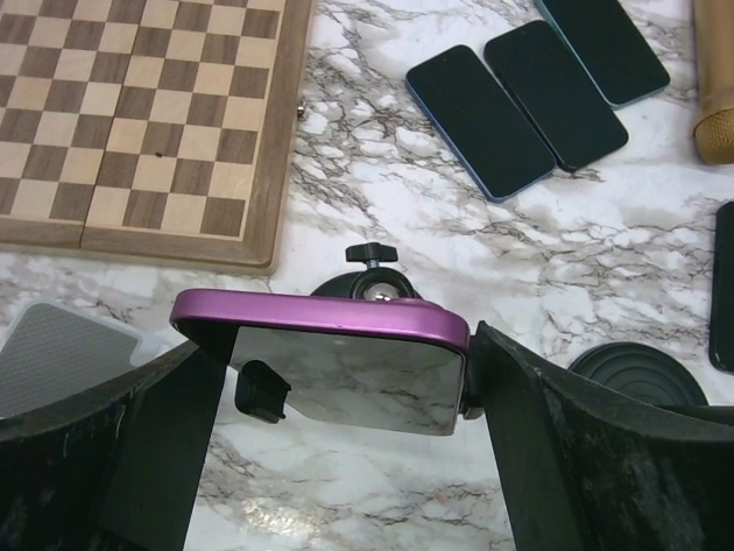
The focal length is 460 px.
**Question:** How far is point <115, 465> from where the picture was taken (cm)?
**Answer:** Roughly 8.5 cm from the viewpoint.

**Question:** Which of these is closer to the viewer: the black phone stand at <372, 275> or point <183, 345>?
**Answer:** Point <183, 345> is nearer the lens.

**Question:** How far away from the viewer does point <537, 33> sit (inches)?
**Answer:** Looks like 16.8 in.

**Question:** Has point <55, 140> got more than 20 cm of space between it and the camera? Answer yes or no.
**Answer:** yes

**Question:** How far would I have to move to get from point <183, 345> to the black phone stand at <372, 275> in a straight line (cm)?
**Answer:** It comes to 8.1 cm.

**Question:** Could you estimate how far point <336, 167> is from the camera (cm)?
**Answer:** Looks like 39.3 cm.

